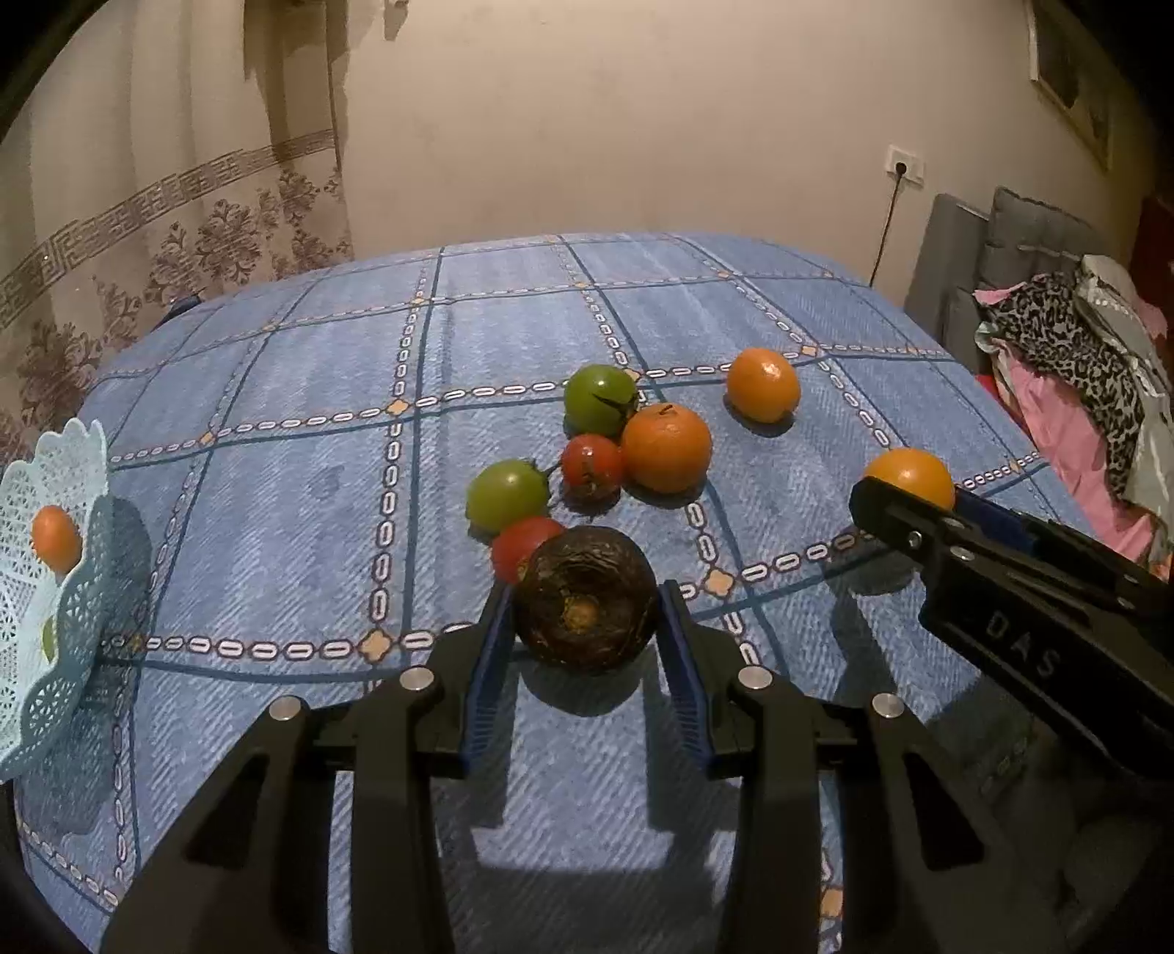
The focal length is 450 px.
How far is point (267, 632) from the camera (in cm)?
13.2
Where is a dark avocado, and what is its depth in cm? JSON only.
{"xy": [585, 597], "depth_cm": 11.0}
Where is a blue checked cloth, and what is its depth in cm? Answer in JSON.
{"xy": [299, 432], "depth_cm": 20.3}
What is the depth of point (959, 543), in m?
0.084
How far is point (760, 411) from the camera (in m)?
0.211
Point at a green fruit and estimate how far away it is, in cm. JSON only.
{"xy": [507, 492], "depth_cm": 15.8}
